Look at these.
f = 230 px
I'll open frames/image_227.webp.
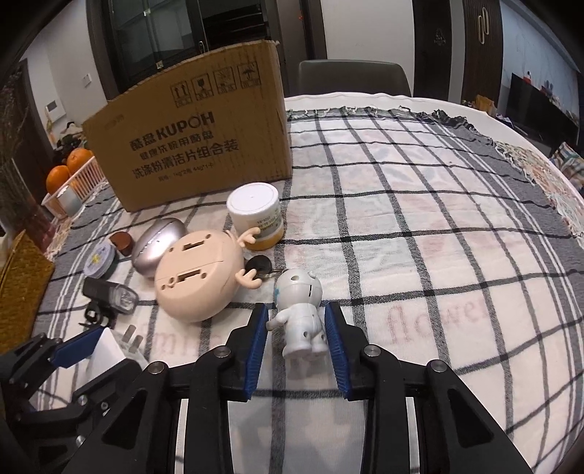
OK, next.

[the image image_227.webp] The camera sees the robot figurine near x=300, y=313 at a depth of 4.2 in.
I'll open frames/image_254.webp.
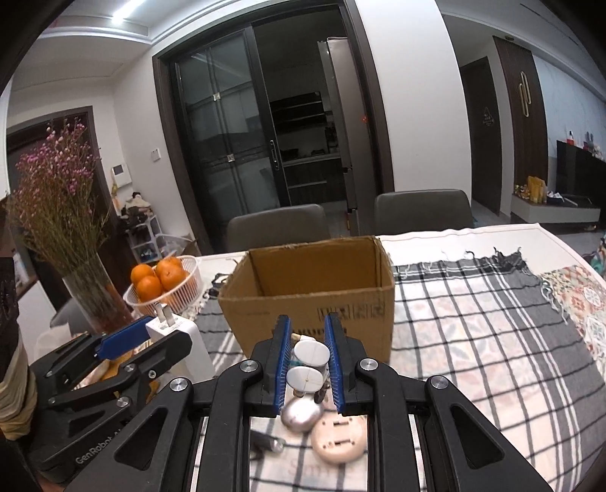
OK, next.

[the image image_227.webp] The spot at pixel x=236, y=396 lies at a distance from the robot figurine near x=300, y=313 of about 2.1 in.
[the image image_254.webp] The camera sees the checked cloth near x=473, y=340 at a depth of 12.0 in.
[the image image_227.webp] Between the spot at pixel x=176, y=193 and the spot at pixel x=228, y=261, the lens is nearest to the spot at pixel x=228, y=261.
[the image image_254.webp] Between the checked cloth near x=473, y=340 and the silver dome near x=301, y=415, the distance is 11.9 in.
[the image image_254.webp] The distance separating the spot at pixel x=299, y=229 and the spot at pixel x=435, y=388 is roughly 28.5 in.
